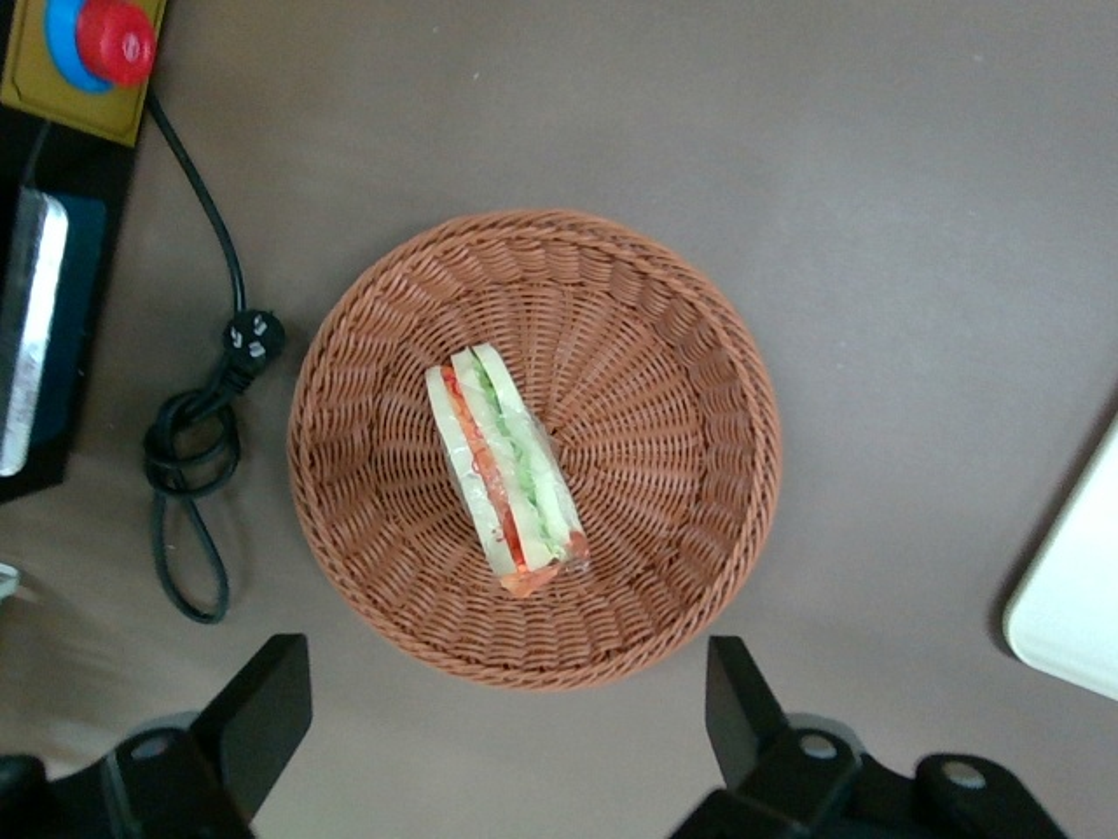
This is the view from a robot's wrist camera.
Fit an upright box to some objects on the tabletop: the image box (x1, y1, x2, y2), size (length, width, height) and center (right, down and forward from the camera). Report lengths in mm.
1. black power cable: [143, 91, 285, 624], [338, 91, 31], [-222, -27, 440] mm

